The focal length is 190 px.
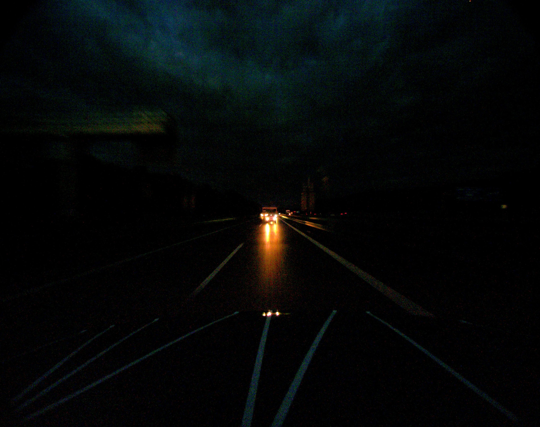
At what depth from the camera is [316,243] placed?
9.87 meters

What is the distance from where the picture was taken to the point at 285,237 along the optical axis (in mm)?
12506

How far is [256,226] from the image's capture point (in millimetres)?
22883

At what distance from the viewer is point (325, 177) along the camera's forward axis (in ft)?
44.6

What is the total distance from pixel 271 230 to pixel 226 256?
10567 mm

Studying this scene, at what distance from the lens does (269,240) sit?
11522 millimetres

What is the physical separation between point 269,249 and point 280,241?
86.1 inches

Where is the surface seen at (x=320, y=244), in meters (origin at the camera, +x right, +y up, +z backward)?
(2.54, -1.46, -9.79)

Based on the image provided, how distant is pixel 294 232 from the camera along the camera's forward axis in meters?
15.9

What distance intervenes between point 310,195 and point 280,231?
32.9 feet

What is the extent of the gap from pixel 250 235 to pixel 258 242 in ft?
11.2

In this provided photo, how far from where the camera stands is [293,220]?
2732 cm

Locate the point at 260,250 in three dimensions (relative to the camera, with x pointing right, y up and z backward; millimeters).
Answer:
(-474, -1575, -8473)

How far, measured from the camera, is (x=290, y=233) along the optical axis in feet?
49.1

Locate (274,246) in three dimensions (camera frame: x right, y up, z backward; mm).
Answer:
(151, -1525, -9407)

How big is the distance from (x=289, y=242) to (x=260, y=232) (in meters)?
5.76

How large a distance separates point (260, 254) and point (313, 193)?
1869 centimetres

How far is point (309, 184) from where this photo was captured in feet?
80.3
